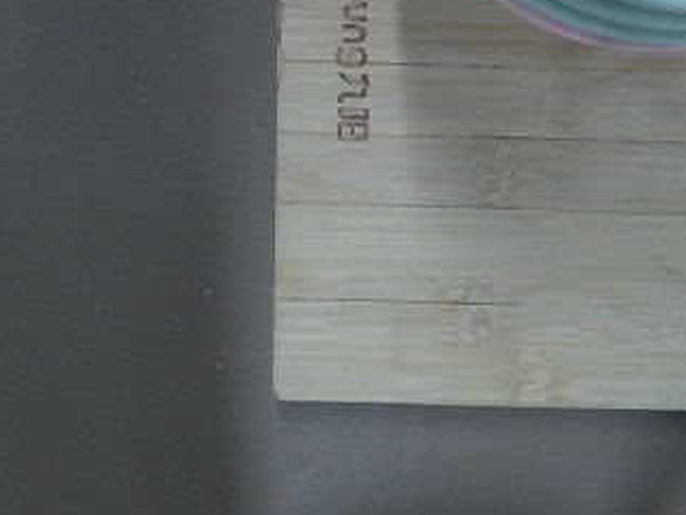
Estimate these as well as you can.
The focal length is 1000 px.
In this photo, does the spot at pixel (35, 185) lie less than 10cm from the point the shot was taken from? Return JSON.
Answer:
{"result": false}
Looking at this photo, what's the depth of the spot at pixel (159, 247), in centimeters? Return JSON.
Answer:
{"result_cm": 33.5}
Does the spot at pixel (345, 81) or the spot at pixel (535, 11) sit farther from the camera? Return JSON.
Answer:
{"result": "spot at pixel (345, 81)"}
